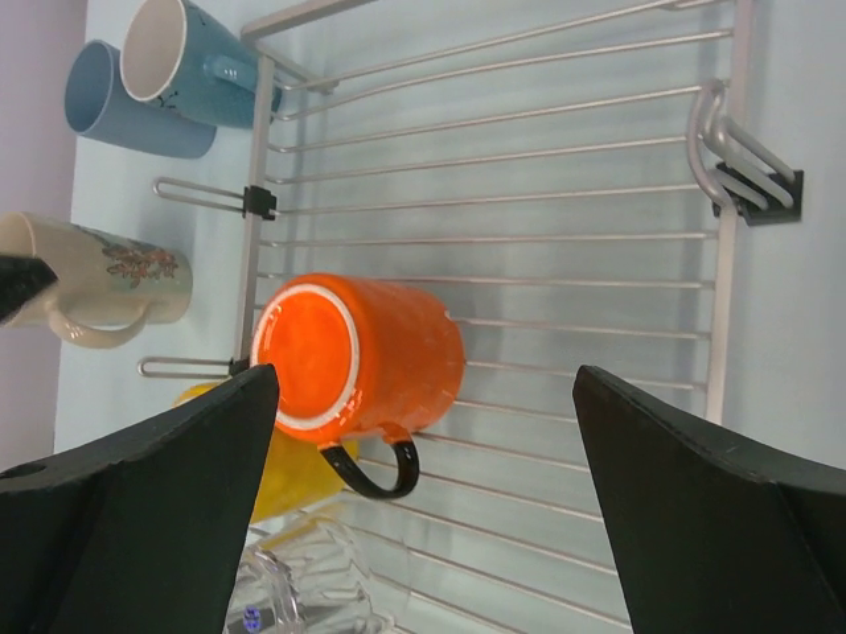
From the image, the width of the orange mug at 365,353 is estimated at 11 centimetres.
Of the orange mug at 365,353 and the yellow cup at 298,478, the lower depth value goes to the orange mug.
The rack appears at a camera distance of 31 centimetres.
